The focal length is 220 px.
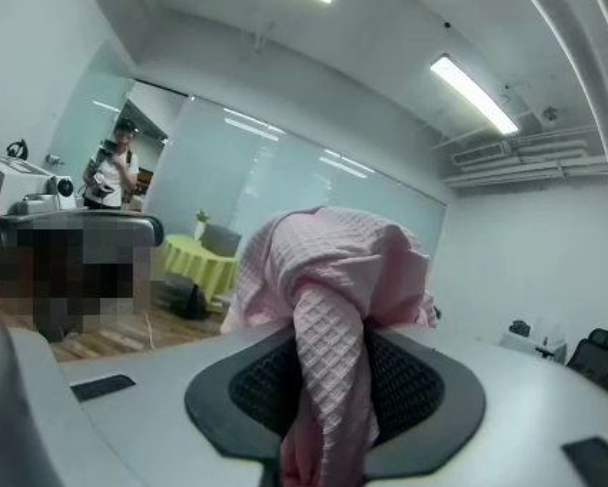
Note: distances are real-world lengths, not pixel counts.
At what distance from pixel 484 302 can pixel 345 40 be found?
3963 mm

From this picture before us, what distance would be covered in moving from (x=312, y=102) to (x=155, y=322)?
311.5 cm

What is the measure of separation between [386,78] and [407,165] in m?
1.386

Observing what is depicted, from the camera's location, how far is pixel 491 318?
2296mm

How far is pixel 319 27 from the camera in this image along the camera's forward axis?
5.787 feet

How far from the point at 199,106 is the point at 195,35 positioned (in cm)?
112.3

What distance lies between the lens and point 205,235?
222.9cm

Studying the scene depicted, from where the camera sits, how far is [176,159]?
2.435 m

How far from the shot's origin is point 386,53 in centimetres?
179.3

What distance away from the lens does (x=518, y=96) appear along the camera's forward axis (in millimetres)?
1357

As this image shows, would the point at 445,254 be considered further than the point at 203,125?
Yes

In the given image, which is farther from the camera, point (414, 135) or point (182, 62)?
point (414, 135)

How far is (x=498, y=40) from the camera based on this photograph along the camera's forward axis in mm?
919

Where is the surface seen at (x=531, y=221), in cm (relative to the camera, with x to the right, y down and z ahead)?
(303.8, -19.0, 196.2)

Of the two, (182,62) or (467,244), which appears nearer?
(182,62)

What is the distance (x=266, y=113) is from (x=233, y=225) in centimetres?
150.3

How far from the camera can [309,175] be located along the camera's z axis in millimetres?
2808

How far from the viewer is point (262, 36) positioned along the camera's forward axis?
1916mm

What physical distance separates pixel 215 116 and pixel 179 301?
2.236 metres

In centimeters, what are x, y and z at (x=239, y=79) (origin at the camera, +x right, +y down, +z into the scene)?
(-92.7, -209.7, 235.8)

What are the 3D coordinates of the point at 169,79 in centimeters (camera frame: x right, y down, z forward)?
(-185.6, -202.9, 218.3)
